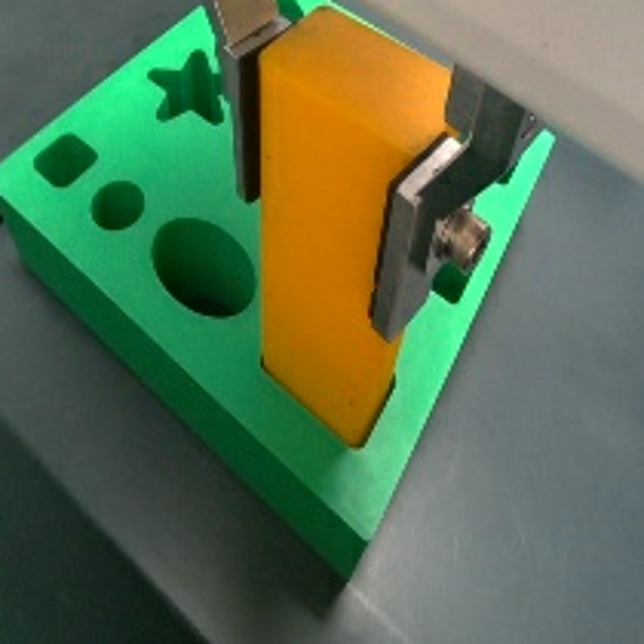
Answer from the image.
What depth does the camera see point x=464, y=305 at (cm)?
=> 23.4 cm from the camera.
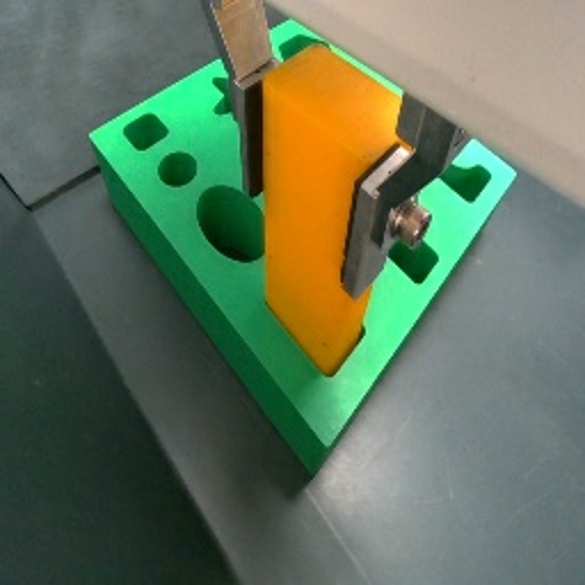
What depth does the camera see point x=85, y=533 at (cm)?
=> 16.8 cm from the camera.
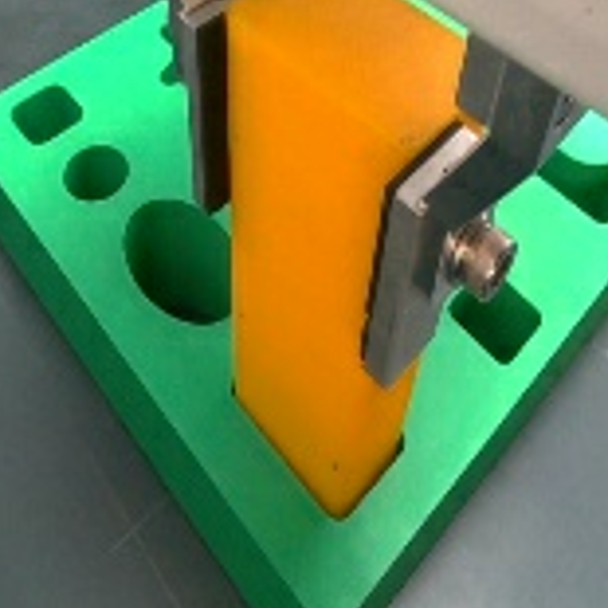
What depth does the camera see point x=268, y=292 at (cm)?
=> 16.0 cm from the camera.
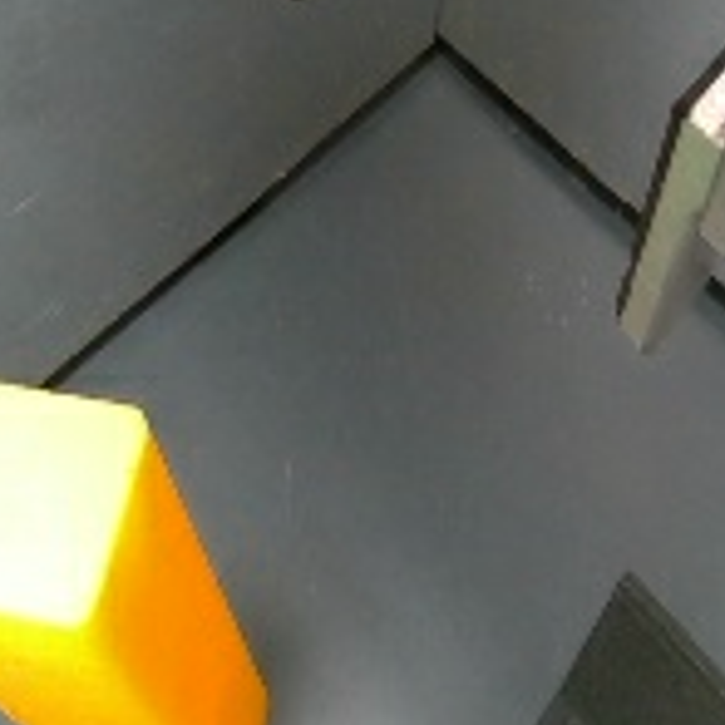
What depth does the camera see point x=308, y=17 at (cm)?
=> 36.2 cm from the camera.
